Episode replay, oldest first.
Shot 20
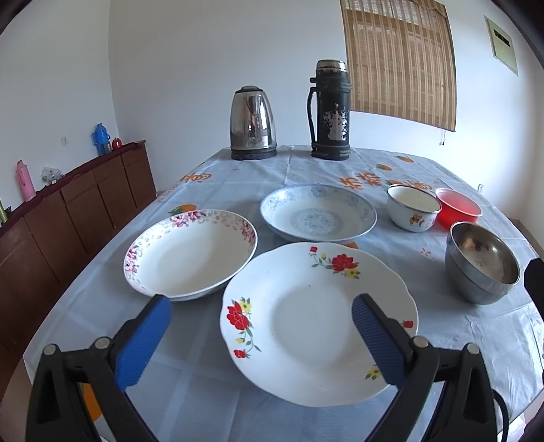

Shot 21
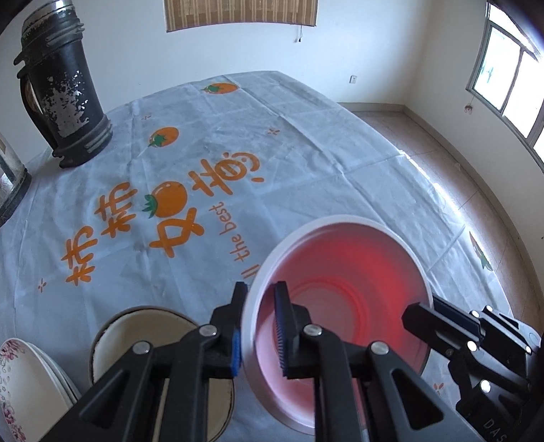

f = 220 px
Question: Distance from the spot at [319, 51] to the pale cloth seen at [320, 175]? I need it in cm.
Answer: 198.1 centimeters.

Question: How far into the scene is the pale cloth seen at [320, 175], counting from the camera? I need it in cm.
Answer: 27.8 centimeters.

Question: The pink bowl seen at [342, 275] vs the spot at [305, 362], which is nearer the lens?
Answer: The spot at [305, 362].

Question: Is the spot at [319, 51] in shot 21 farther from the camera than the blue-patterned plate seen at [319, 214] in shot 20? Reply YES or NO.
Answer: YES.

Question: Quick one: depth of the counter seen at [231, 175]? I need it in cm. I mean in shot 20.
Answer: 56.5 centimeters.

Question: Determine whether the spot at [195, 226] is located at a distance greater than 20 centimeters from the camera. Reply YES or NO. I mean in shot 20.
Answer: YES.

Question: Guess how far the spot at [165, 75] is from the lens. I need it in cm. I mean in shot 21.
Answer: 118.0 centimeters.

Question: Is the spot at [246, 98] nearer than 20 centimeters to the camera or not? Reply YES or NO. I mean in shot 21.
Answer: NO.

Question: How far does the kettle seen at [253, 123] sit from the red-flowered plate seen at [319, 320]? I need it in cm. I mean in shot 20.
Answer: 62.6 centimeters.

